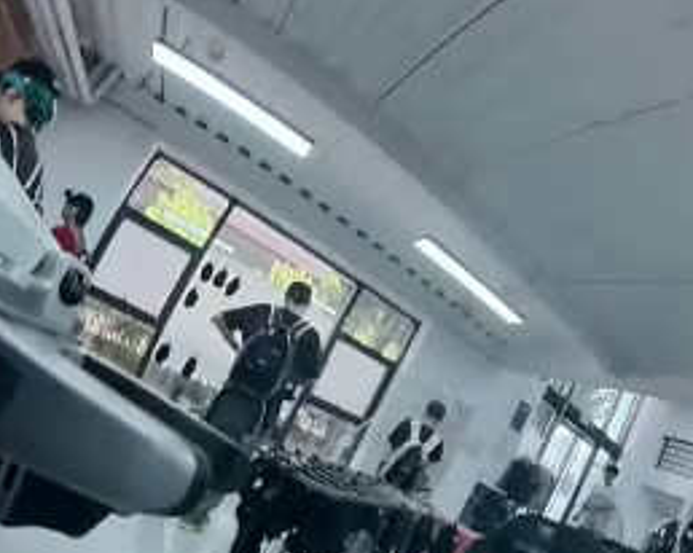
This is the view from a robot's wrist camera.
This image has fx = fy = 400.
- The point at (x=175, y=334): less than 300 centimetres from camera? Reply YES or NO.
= NO
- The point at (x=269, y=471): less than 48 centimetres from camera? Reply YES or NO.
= NO
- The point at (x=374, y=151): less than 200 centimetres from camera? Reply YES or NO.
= NO
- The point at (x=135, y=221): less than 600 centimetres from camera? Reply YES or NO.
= YES
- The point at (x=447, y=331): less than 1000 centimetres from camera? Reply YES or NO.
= YES
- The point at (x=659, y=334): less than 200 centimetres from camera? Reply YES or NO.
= NO
